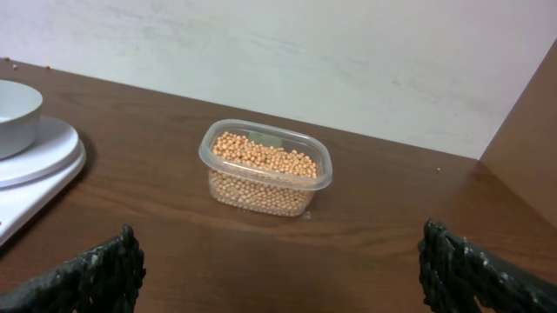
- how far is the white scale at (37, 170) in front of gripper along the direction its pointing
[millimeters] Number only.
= 170
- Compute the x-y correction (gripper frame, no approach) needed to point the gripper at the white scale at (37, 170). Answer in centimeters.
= left by 23.5, then down by 5.7
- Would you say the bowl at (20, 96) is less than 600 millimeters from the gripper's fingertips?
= yes
